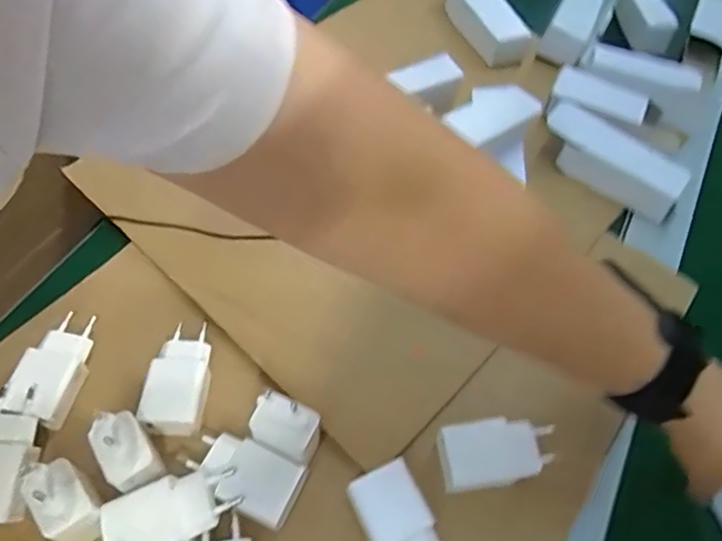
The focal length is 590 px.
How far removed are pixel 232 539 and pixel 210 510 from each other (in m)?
0.022

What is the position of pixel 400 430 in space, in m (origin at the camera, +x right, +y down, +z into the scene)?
(0.029, 0.118, 0.436)

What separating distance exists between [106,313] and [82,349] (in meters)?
0.042

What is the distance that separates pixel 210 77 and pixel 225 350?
290mm

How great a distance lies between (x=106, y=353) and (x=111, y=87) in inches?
12.11

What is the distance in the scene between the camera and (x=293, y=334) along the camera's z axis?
0.449 meters

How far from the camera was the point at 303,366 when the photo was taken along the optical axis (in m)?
0.450

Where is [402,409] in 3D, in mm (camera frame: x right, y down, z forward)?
(30, 102, 436)

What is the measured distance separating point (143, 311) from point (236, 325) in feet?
0.237

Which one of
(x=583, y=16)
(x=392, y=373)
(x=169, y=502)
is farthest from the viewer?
(x=583, y=16)

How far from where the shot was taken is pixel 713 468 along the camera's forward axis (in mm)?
354

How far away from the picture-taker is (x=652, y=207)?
52.2 cm

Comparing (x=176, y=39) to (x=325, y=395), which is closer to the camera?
(x=176, y=39)

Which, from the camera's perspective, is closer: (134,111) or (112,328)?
(134,111)

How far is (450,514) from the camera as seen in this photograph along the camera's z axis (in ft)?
1.296

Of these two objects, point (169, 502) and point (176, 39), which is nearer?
point (176, 39)

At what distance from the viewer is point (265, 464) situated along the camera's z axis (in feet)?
1.240

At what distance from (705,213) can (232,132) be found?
1748 mm

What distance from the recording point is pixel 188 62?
0.182 m

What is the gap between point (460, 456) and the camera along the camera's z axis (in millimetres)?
390

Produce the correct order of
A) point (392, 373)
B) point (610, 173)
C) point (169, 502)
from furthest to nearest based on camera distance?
point (610, 173) → point (392, 373) → point (169, 502)

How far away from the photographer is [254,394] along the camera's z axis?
42.7 cm

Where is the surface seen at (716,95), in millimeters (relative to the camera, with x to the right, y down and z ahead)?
(344, -169, 561)
